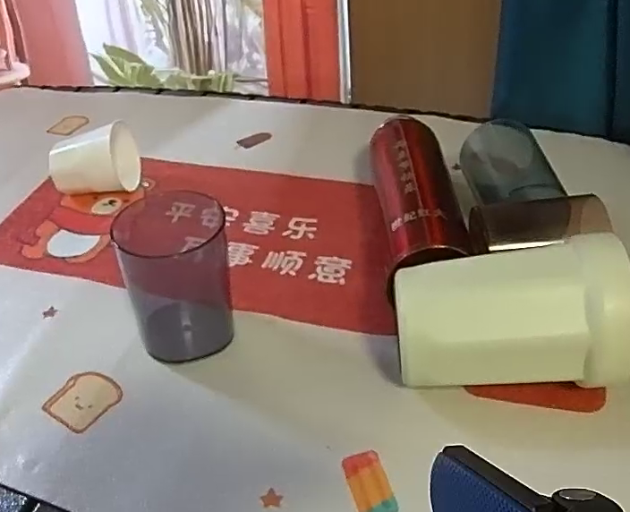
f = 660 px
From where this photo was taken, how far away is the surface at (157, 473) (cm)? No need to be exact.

about 36 centimeters

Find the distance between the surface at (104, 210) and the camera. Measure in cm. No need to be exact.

about 57 centimeters

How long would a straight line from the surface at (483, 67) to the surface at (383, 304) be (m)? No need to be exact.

about 0.39 meters

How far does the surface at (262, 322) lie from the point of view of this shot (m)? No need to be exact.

about 0.45 meters

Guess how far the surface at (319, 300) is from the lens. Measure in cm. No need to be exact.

about 47 centimeters

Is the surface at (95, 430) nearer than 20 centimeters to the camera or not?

no

